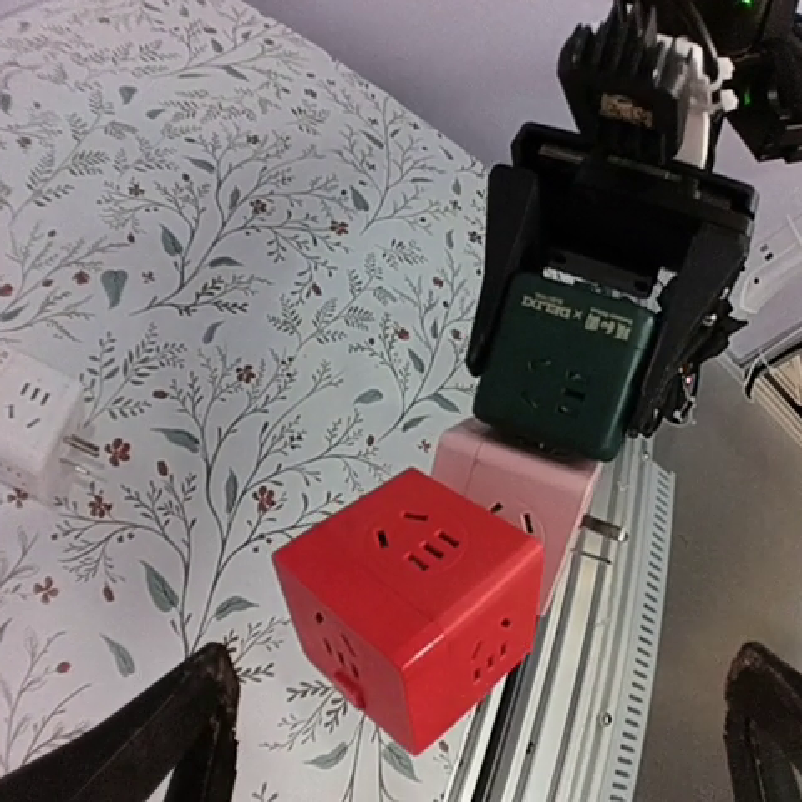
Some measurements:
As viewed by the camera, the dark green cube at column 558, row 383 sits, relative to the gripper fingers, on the right.
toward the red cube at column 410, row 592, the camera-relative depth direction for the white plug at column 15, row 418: closer
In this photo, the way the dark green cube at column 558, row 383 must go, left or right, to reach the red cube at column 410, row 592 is left.
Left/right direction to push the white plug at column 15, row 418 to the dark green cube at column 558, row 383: right.
